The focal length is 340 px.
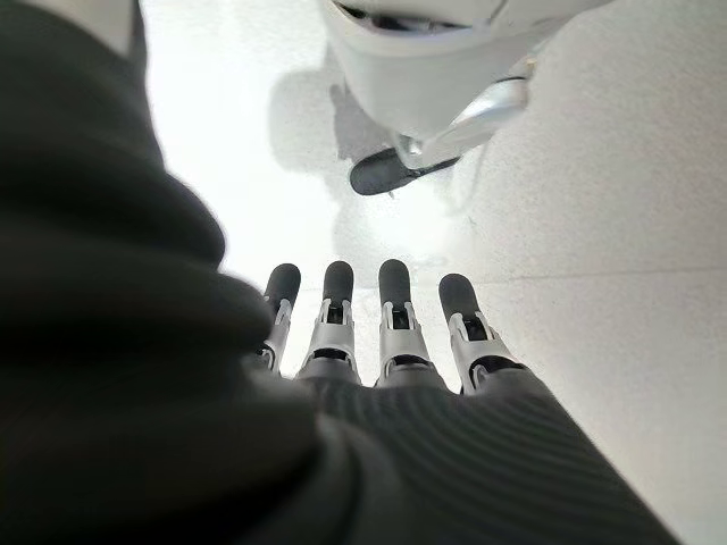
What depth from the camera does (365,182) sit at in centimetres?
54.9

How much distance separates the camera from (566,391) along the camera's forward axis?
0.582 m
